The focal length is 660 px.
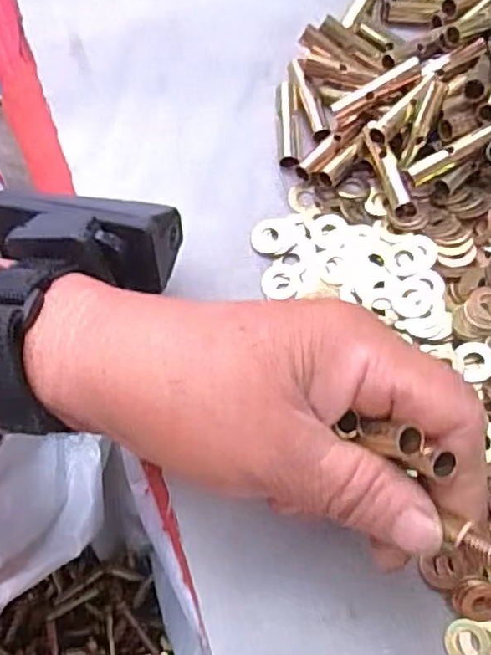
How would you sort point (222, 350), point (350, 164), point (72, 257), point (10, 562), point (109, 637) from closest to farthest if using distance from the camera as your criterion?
1. point (222, 350)
2. point (72, 257)
3. point (350, 164)
4. point (10, 562)
5. point (109, 637)

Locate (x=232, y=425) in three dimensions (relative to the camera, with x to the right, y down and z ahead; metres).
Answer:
(-0.004, 0.027, 0.180)

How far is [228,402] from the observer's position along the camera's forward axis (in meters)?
0.180

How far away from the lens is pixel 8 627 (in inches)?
22.78

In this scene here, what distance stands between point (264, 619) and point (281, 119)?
8.78 inches

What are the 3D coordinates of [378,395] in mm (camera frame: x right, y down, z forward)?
(38, 19, 186)

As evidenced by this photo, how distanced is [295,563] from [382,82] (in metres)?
0.214

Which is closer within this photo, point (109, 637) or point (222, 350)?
point (222, 350)

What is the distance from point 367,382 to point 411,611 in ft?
0.359

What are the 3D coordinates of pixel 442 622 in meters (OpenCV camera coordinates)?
(0.073, 0.109, 0.239)

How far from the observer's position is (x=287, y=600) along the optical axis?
0.790 feet

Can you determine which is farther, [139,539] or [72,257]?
[139,539]

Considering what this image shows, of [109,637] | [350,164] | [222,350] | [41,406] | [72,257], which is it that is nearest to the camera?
[222,350]

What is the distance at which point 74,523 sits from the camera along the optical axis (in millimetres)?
422

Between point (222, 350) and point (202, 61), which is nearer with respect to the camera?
point (222, 350)

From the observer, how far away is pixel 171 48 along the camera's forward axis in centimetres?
33.2

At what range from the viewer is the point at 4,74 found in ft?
1.132

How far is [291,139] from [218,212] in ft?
0.170

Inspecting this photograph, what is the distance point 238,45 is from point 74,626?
46.8 cm

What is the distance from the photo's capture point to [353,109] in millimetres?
309

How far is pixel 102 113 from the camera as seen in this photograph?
12.63 inches

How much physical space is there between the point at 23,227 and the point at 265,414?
0.118 meters

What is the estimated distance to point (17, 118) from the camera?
0.330 metres
